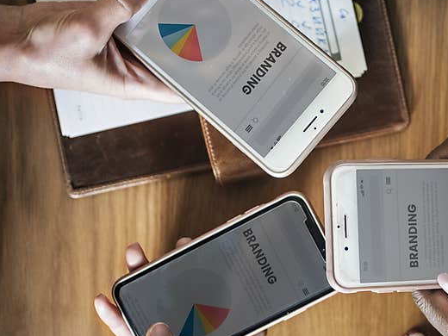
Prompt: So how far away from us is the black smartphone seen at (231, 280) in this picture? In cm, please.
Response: 69.3

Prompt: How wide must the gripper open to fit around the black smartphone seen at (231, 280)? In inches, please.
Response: 2.6

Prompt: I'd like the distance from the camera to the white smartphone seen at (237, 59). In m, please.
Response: 0.679

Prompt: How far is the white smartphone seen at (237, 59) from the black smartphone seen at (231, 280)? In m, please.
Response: 0.134

